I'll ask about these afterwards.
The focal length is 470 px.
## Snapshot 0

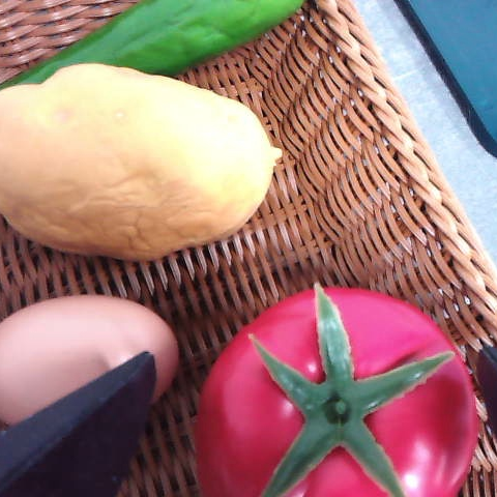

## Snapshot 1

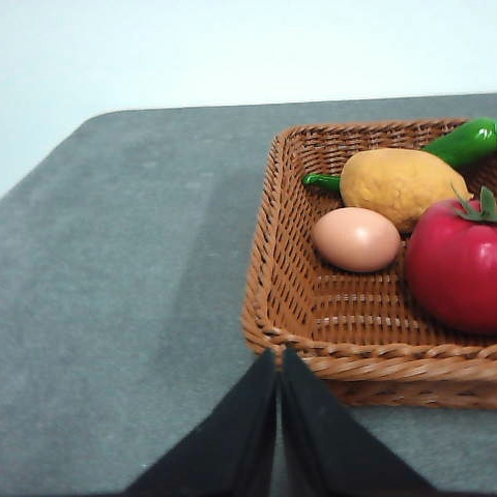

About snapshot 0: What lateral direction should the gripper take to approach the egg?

left

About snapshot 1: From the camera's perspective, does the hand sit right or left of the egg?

left

